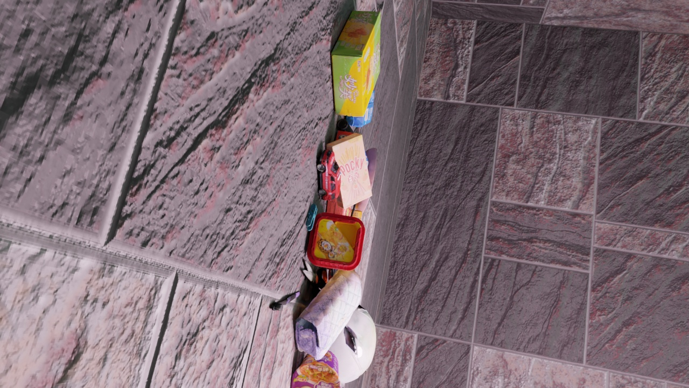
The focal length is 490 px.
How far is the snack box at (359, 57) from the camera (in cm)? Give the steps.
Edges: (356, 10), (354, 116)
Physical size across the line of sight ≈ 24.1 cm
Size in pixels = √((356 - 354)² + (116 - 10)²) = 106 px
Distance = focal length × physical size / size in pixels = 490 × 24.1 / 106 = 111.4 cm
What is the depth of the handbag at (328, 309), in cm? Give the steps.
Edges: (355, 272), (299, 351)
Physical size across the line of sight ≈ 21.7 cm
Size in pixels = √((355 - 299)² + (351 - 272)²) = 97 px
Distance = focal length × physical size / size in pixels = 490 × 21.7 / 97 = 109.6 cm
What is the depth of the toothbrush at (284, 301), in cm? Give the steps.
Edges: (270, 308), (300, 292)
Physical size across the line of sight ≈ 6.5 cm
Size in pixels = √((300 - 270)² + (308 - 292)²) = 34 px
Distance = focal length × physical size / size in pixels = 490 × 6.5 / 34 = 93.7 cm
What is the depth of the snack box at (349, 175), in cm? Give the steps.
Edges: (342, 138), (360, 201)
Physical size across the line of sight ≈ 15.1 cm
Size in pixels = √((360 - 342)² + (201 - 138)²) = 66 px
Distance = focal length × physical size / size in pixels = 490 × 15.1 / 66 = 112.1 cm
